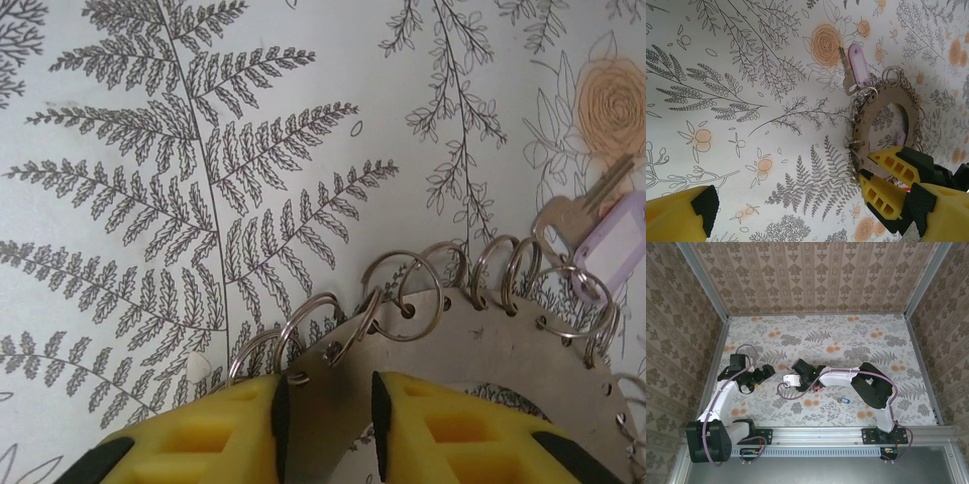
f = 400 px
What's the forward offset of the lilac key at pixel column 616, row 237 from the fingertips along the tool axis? The forward offset of the lilac key at pixel column 616, row 237 from the gripper's fingertips along the gripper's axis is 5 centimetres.
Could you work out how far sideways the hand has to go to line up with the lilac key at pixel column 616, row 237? Seen from the wrist camera, the lilac key at pixel column 616, row 237 is offset from the fingertips by 10 centimetres right.
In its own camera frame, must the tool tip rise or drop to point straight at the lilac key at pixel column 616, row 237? Judging by the wrist camera, the tool tip reaches alignment with the lilac key at pixel column 616, row 237 by moving up.
